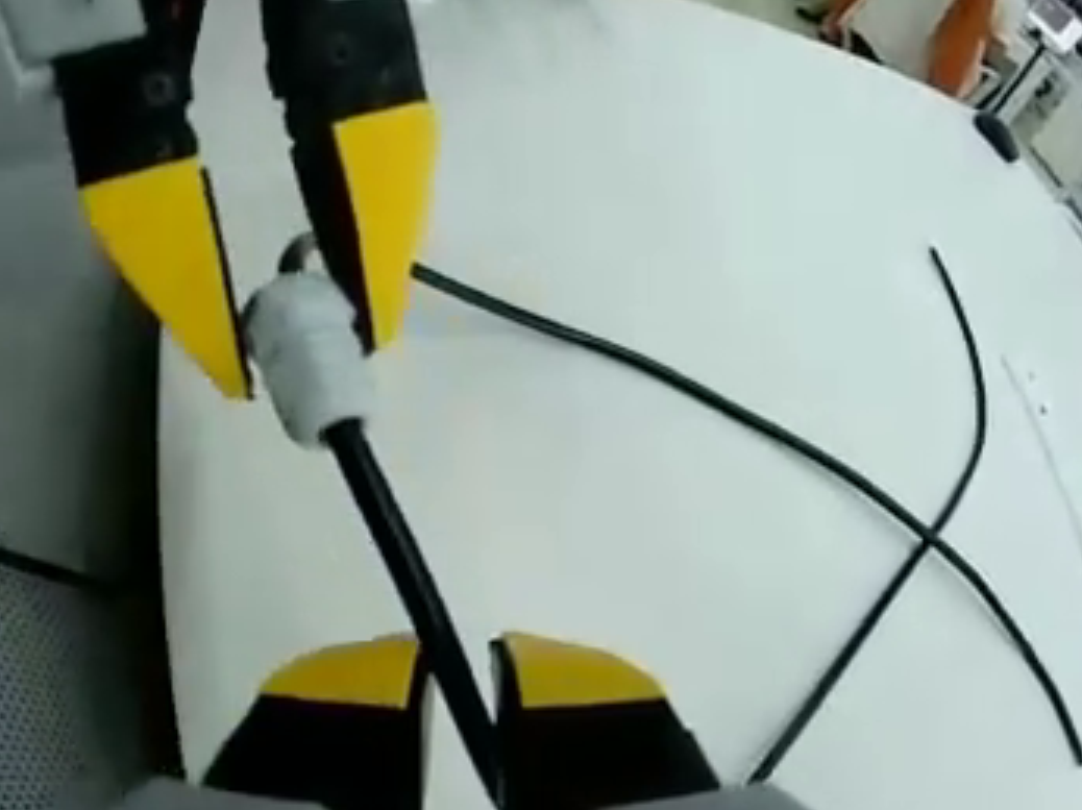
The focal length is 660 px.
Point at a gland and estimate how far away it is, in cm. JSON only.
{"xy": [301, 345], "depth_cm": 11.9}
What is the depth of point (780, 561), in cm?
25.2
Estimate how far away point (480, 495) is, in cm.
23.6
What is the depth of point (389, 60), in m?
0.12
